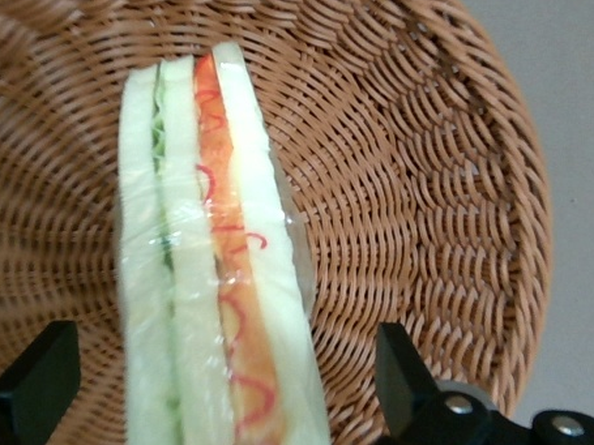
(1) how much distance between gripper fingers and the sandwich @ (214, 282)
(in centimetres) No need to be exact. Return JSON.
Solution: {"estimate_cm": 3}
